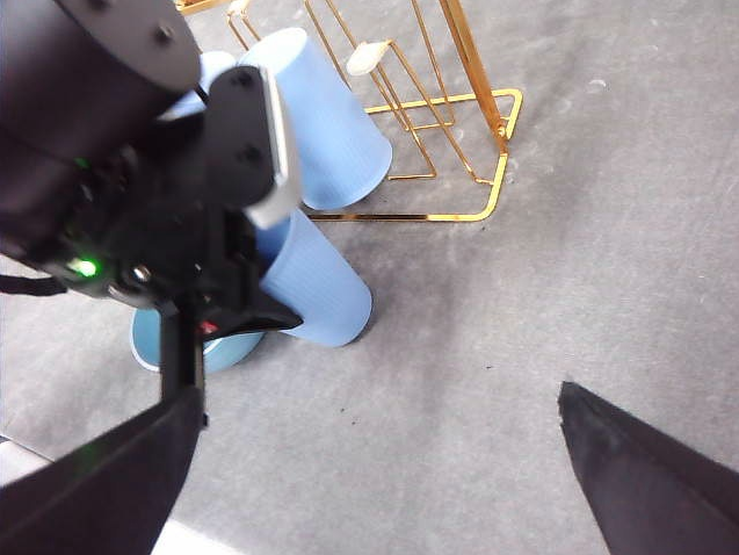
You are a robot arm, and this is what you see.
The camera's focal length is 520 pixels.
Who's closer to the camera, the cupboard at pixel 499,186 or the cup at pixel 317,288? The cup
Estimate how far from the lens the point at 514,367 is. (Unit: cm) 31.5 centimetres
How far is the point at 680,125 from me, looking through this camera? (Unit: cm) 34.1 centimetres
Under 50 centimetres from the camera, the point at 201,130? Yes
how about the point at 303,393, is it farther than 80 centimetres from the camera No
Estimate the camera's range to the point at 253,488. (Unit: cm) 36.1 centimetres
